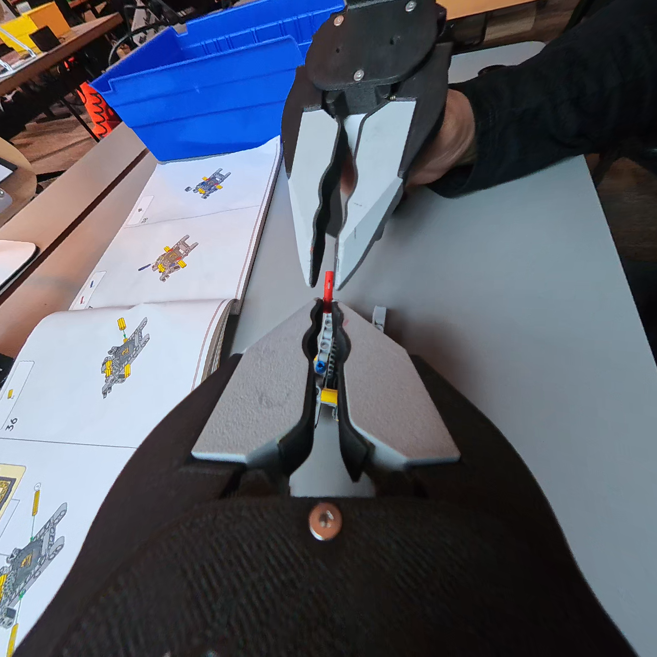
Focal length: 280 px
Q: What is the depth separation between the surface at (627, 500) and the surface at (595, 283), the farther of the two? (Unit: centimetres) A rough figure will do. Tell me briefly.
A: Around 6 centimeters, I think.
Q: What is the depth separation between the surface at (401, 431) and the surface at (609, 87), the farther of the two? (Unit: centimetres) A rough figure will do. Tell me briefly.
A: Around 14 centimeters, I think.
Q: What is the depth separation between the surface at (633, 252) and the surface at (55, 81), the farther of the two? (Unit: centimetres) A rough figure will do. Tell me briefly.
A: Around 45 centimeters, I think.
Q: what is distance of the surface at (218, 8) to the camera
(Unit: centimetres) A rough figure will do. Tell me briefly.
A: Close to 64 centimeters.
Q: what's the real distance the surface at (595, 283) to the surface at (218, 8)
(Unit: centimetres) A rough figure will do. Tell me briefly.
A: About 95 centimeters apart.
Q: how far the surface at (627, 500) from the surface at (401, 431)
(Unit: centimetres) A rough figure will do. Tell me briefly.
A: 14 centimeters
